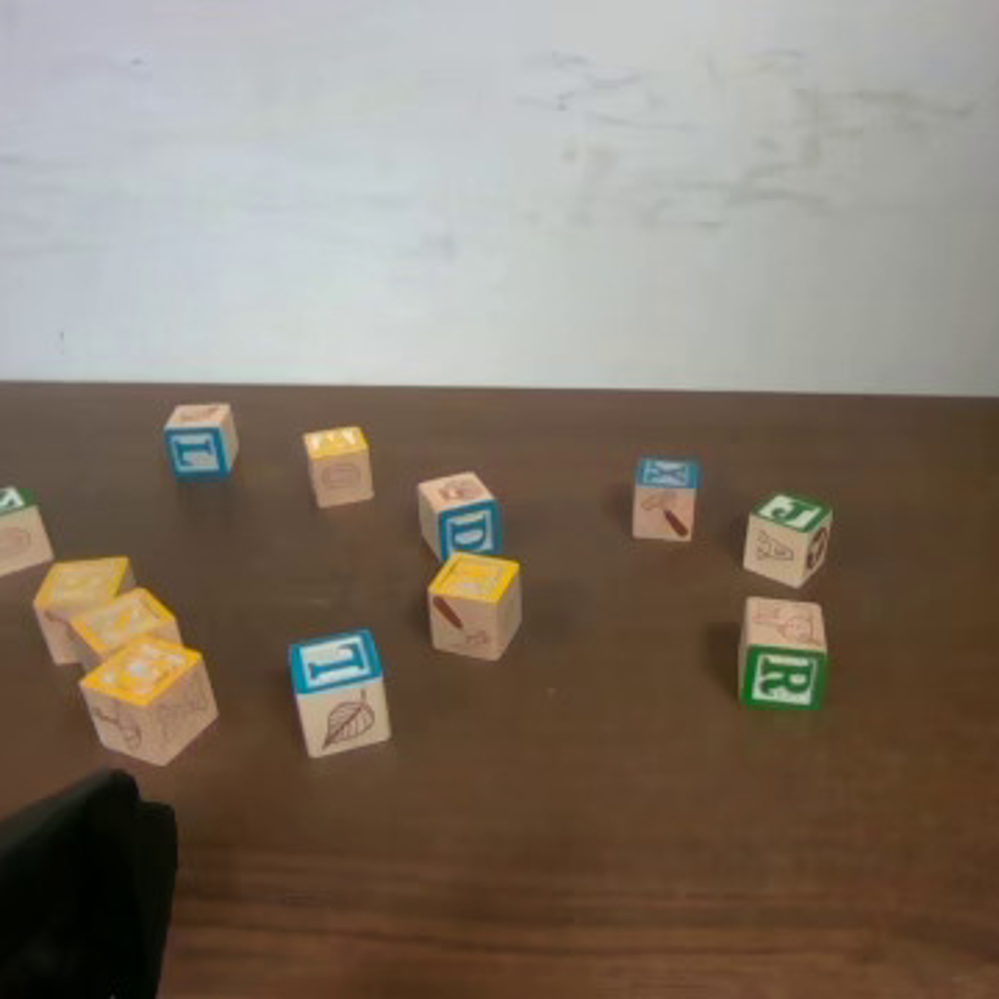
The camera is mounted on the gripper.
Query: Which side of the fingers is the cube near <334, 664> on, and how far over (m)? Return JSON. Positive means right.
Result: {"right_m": -0.093}
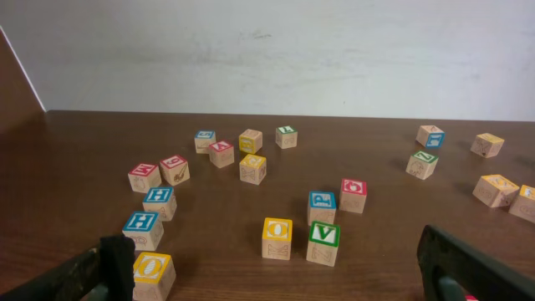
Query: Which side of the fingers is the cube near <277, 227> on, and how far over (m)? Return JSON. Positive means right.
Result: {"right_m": 0.011}
